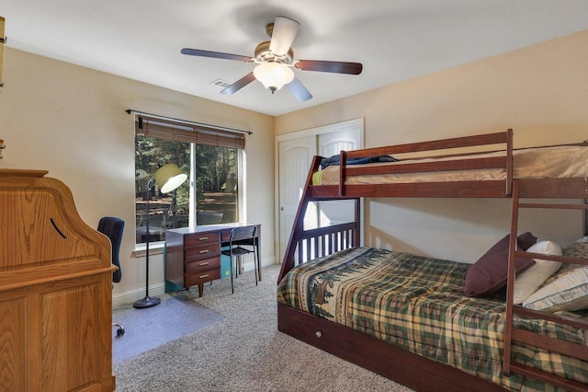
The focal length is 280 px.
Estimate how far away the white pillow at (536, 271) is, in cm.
165.7
